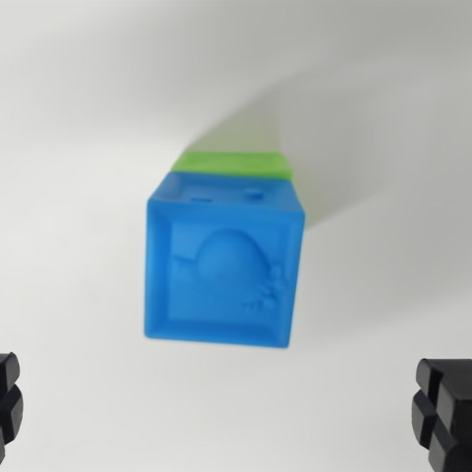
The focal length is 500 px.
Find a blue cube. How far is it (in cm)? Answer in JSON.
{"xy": [223, 250], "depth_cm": 17.4}
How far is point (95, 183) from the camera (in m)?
0.272
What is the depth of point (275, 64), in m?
0.252
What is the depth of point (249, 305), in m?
0.181
